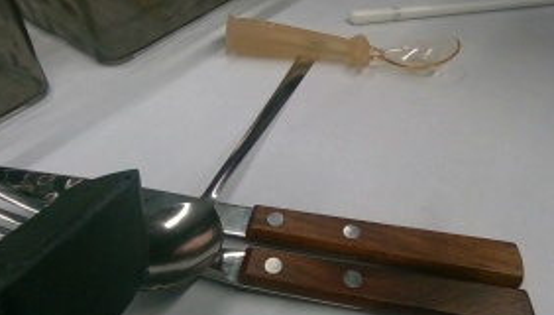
Prompt: I'd like the distance from the camera to the point at (492, 186). (in cm)
Response: Roughly 18.3cm.

Prompt: The point at (236, 310) — depth? (in cm)
Response: Close to 14.2cm.

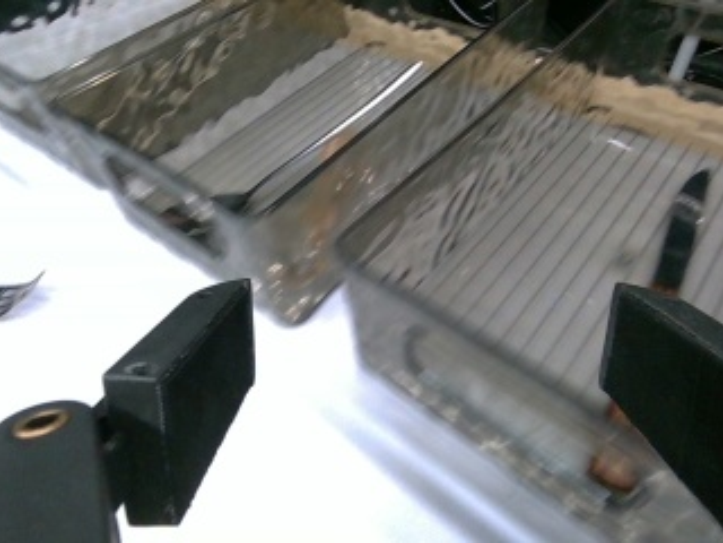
Prompt: I'd like the distance from the camera to the point at (247, 512). (in cm)
Response: Roughly 18.8cm.

Prompt: The point at (471, 464) — depth? (in cm)
Response: Close to 18.8cm.

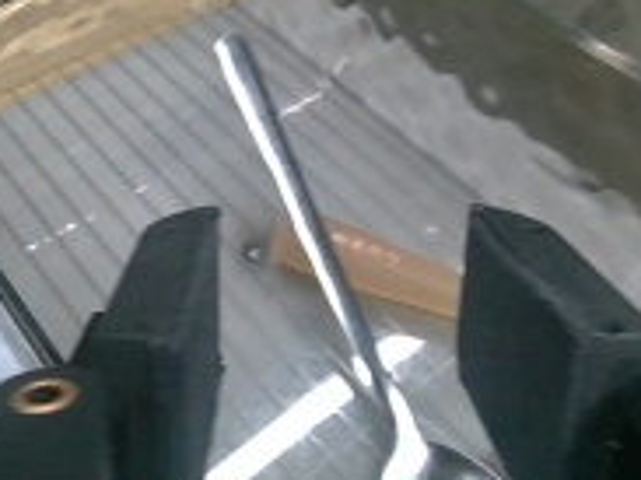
Prompt: I'd like the distance from the camera to the point at (229, 194). (in cm)
Response: Roughly 25.5cm.

Prompt: The point at (99, 29) — depth? (in cm)
Response: Close to 29.2cm.

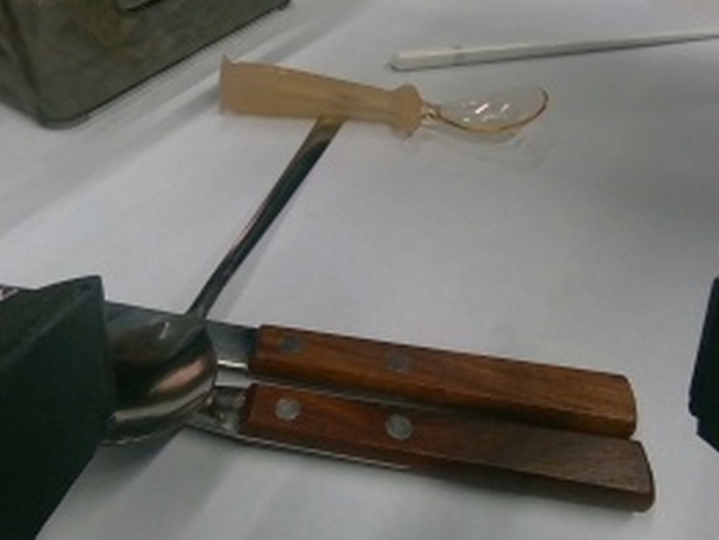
Prompt: I'd like the distance from the camera to the point at (106, 274). (in cm)
Response: Roughly 17.4cm.

Prompt: The point at (466, 450) — depth? (in cm)
Response: Close to 14.0cm.

